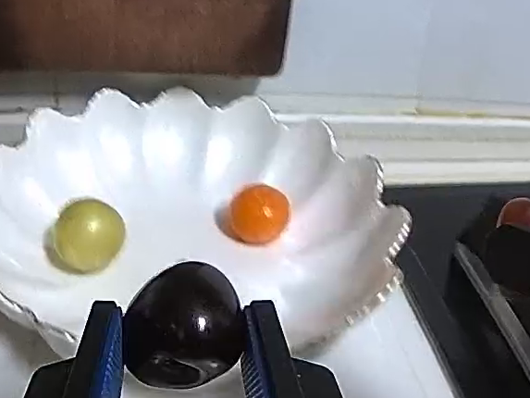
1. Applying a synthetic depth-of-field filter focused right near the lens, which would lose more detail, the dark plum or the green fruit at [87, 236]?
the green fruit
2. Moving the dark plum which way, left or right, would make it more off-centre in the picture?
left
3. Does the dark plum fall short of being as far from the camera as the green fruit at [87, 236]?
yes
4. In the camera image, the green fruit at [87, 236] is absent from which side of the dark plum: right or left?
right
